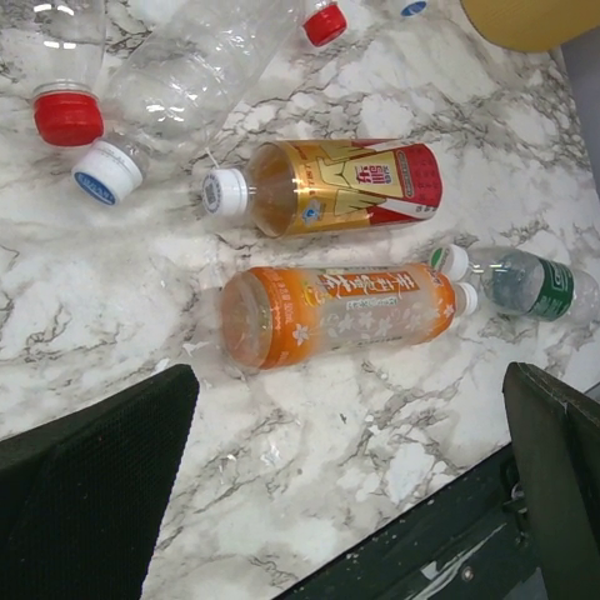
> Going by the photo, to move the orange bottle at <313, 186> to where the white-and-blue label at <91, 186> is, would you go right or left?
Left
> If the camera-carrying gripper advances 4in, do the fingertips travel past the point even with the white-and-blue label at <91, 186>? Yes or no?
No
